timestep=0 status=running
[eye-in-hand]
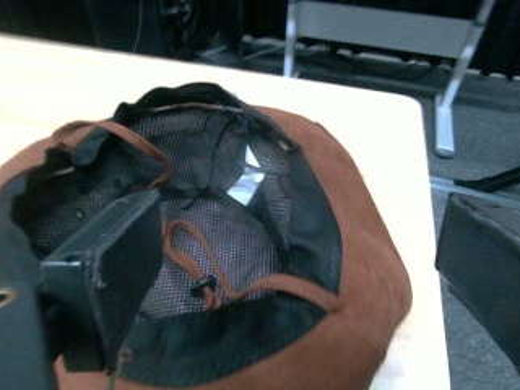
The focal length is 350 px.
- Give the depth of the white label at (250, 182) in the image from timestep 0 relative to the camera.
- 11.0 inches
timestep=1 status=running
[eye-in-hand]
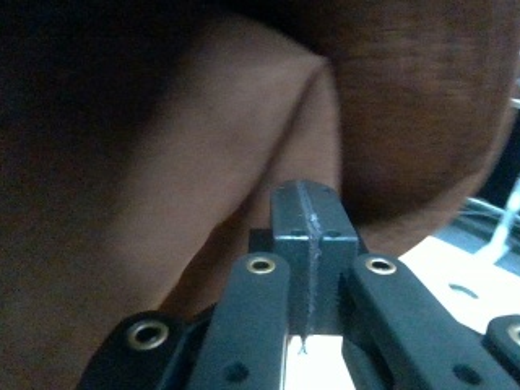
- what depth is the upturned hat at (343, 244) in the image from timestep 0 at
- 7.7 inches
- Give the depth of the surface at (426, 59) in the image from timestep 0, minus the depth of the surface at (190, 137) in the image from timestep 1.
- 70.0 inches
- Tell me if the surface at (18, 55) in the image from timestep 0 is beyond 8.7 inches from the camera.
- Yes
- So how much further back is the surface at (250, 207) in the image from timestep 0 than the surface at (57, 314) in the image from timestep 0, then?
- 8.6 inches
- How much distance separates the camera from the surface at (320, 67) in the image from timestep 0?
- 75.0 inches
